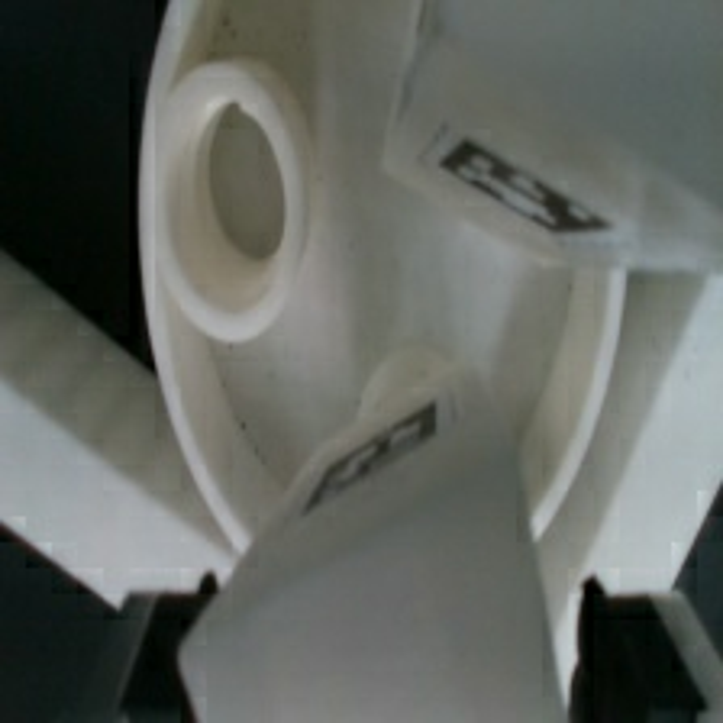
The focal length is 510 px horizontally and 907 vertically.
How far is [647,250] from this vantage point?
0.067 metres

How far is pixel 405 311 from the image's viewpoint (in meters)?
0.130

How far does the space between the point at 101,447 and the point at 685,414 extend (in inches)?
5.14

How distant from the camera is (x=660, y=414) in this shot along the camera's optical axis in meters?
0.111

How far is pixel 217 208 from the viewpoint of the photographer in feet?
0.422

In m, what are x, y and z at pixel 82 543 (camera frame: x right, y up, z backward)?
(-0.067, -0.025, -0.120)

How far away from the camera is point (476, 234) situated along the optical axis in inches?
4.99

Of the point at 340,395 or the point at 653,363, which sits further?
the point at 340,395

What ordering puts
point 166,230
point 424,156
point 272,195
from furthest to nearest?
1. point 272,195
2. point 166,230
3. point 424,156

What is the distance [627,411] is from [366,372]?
0.062m

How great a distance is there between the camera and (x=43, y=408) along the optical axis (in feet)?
0.378

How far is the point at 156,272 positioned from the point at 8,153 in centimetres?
5.9

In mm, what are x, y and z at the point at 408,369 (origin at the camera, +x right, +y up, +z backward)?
(11, -2, -129)

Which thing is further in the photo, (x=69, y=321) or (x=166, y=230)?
(x=69, y=321)

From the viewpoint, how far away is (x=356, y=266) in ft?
0.423

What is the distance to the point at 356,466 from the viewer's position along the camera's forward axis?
77 millimetres

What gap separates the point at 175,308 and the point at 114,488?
2.8 cm

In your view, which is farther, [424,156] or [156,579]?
[156,579]

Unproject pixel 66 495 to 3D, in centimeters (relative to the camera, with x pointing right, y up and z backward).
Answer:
(-6.9, -1.8, -11.8)

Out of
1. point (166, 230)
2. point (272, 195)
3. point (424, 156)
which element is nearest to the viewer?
point (424, 156)

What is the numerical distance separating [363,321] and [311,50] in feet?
0.128

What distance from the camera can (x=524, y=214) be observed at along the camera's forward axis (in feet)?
0.278

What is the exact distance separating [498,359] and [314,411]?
0.160 ft
